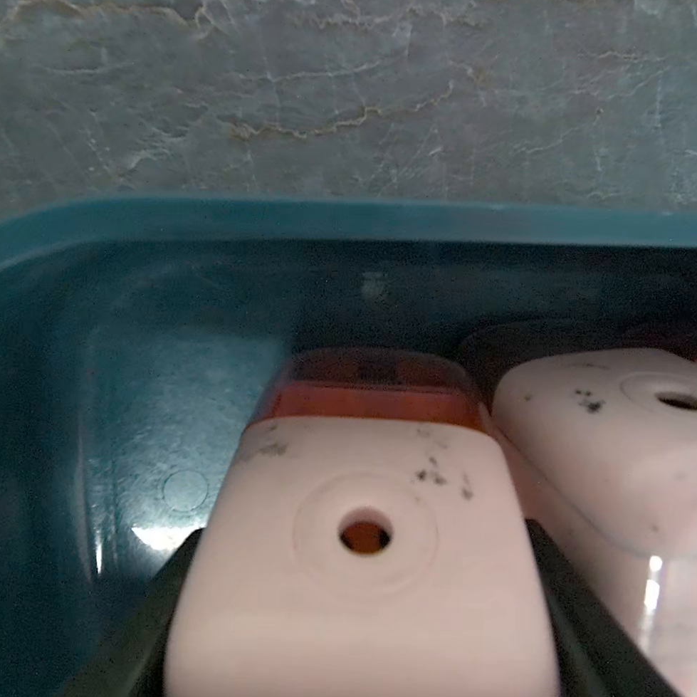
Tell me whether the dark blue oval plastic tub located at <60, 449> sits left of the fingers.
Yep
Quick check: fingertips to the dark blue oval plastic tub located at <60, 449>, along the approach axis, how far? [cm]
Roughly 3.2 cm
